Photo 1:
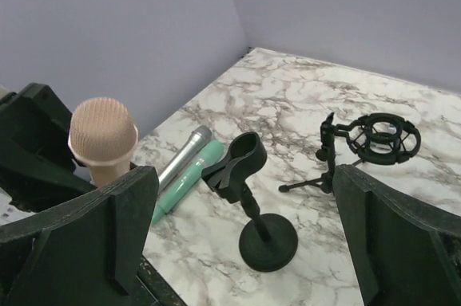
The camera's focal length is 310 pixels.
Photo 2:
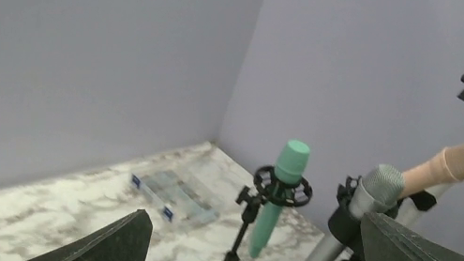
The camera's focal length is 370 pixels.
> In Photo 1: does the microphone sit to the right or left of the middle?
Left
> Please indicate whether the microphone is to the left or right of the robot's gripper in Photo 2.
Right
